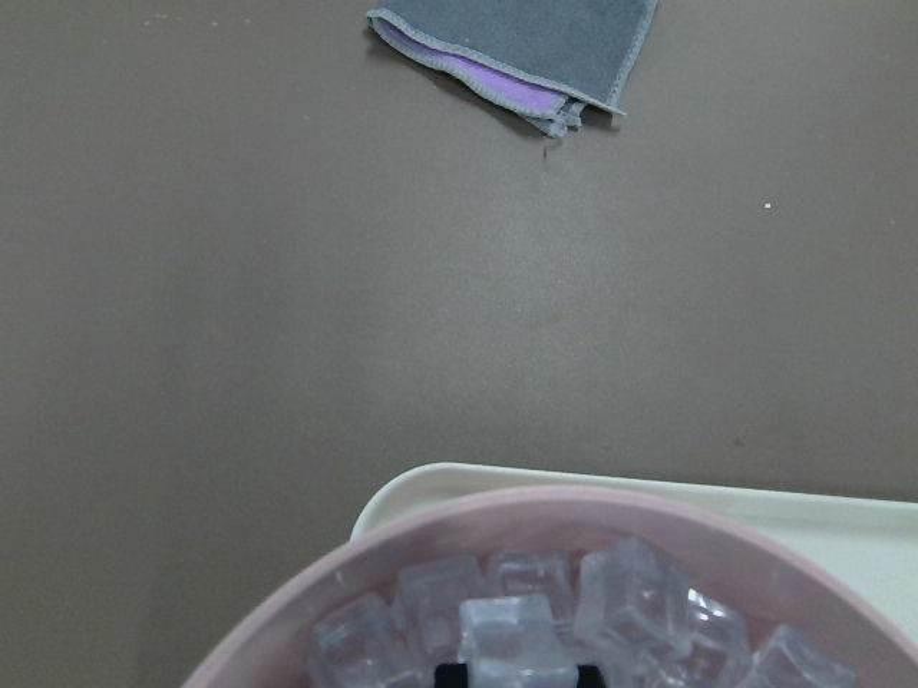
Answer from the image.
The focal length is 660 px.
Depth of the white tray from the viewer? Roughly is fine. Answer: 25cm
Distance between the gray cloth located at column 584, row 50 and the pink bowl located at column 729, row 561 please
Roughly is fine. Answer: 27cm
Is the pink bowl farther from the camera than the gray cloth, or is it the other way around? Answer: the gray cloth
